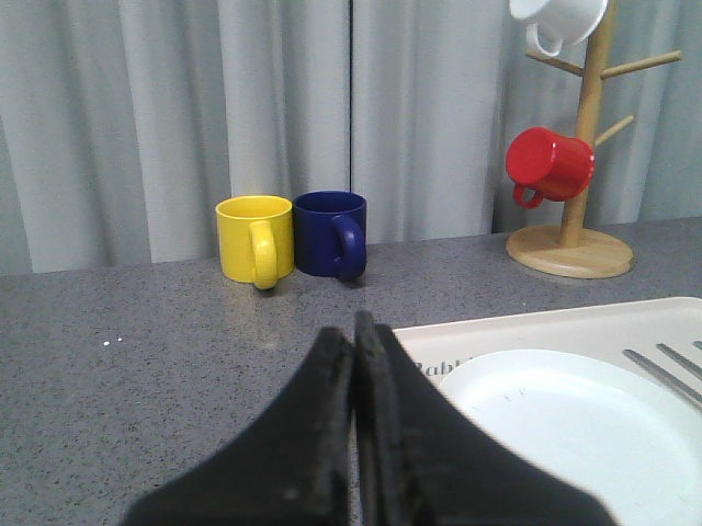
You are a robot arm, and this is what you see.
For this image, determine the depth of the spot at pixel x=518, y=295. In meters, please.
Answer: About 0.587 meters.
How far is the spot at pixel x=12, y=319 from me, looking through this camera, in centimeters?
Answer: About 55.2 centimeters.
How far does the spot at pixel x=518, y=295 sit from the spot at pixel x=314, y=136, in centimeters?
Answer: About 30.8 centimeters.
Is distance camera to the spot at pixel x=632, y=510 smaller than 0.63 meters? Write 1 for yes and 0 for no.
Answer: 1
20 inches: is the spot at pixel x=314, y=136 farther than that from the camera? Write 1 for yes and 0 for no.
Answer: 1
